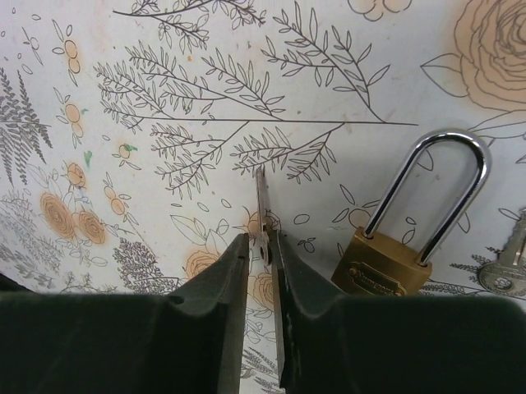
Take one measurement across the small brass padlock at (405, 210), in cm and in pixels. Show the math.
Actual span ≈ 2.5 cm
Edges: (382, 197), (446, 234)
Span in pixels = √((446 - 382)² + (234 - 197)²) = 74 px
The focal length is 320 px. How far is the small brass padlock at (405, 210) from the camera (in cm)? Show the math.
Depth = focal length × actual span / span in pixels = 320 × 2.5 / 74 = 10.8 cm
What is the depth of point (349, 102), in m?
0.113
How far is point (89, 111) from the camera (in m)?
0.181
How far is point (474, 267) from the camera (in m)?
0.115
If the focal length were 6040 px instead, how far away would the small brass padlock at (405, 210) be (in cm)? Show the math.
Depth = focal length × actual span / span in pixels = 6040 × 2.5 / 74 = 204.1 cm
